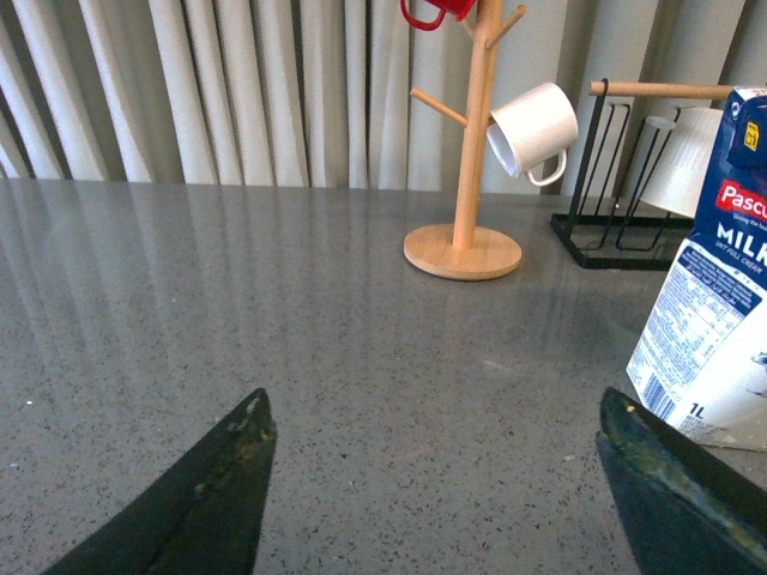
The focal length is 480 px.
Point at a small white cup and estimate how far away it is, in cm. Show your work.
Position in the image: (533, 128)
Opposite edges: (498, 159), (575, 117)
Apparent size = sqrt((575 - 498)^2 + (159 - 117)^2) = 88 px
True size ≈ 8.8 cm
Distance from the camera = focal length * true size / apparent size = 480 * 8.8 / 88 = 48.0 cm
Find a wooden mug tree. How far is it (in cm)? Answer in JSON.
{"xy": [459, 250], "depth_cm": 51.0}
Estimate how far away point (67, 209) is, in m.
0.616
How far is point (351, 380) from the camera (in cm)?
34.1
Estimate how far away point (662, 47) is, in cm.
63.4
